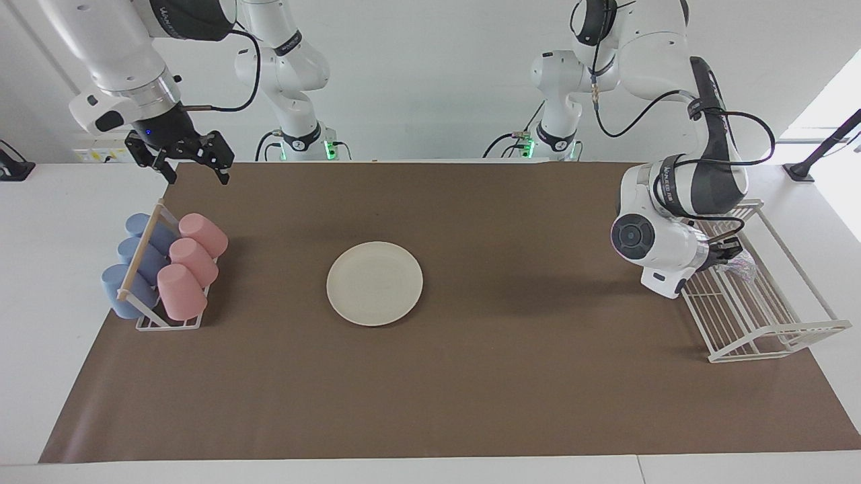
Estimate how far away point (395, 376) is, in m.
0.875
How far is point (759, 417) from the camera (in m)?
0.843
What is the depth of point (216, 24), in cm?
54.6
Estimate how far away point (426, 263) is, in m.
1.039
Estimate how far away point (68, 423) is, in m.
0.807
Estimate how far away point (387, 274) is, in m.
1.010
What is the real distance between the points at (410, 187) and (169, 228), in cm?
60.7
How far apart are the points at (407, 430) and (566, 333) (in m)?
0.410
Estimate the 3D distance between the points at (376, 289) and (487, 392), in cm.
34.2
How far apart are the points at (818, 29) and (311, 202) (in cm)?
202.5
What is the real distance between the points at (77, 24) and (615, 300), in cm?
105.5
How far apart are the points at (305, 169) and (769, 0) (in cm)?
177.5
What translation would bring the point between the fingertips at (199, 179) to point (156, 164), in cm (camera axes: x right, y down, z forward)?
-4.2, -1.8, -5.0
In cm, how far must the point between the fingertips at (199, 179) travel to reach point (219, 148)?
10.8
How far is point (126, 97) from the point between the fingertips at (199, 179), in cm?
20.9
